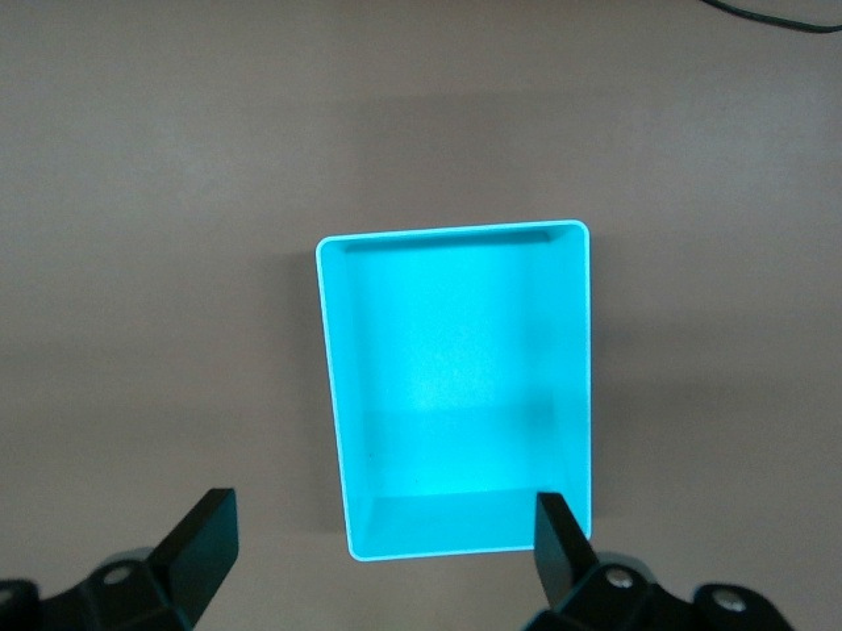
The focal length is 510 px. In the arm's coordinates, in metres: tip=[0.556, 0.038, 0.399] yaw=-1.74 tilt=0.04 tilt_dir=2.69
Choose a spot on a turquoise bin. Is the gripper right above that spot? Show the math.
Turquoise bin: pixel (457, 327)
Where the gripper would land: (415, 316)
Error right in the image ≈ 0.044 m
Error up in the image ≈ -0.014 m
Image right, in the arm's axes = (cos(yaw), sin(yaw)) = (cos(-1.74), sin(-1.74)) = (-0.168, -0.986)
Image up, in the arm's axes = (-sin(yaw), cos(yaw)) = (0.986, -0.168)
Move = error right * image right + error up * image up = 0.044 * (-0.168, -0.986) + (-0.014) * (0.986, -0.168) = (-0.021, -0.041) m
Goal = tip + move = (0.556, 0.038) + (-0.021, -0.041) = (0.535, -0.003) m
Distance to move = sqrt((-0.021)^2 + (-0.041)^2) = 0.046 m
Lined up (within 0.02 m)? 0.046 >= 0.02, so no
